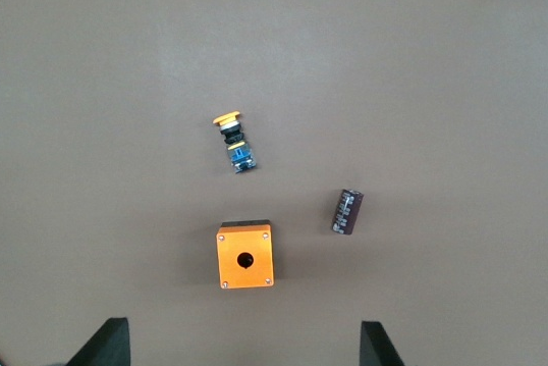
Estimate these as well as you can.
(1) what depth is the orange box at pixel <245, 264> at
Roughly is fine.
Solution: About 53 cm from the camera.
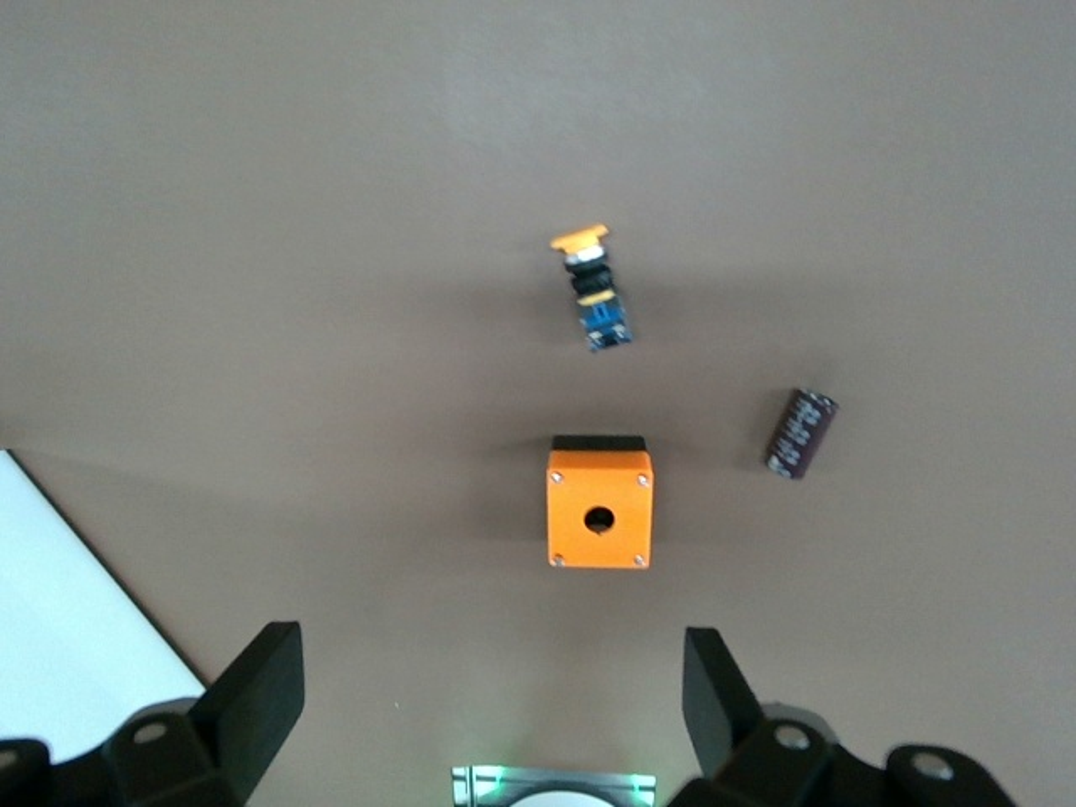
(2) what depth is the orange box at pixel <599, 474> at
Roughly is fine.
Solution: About 45 cm from the camera.
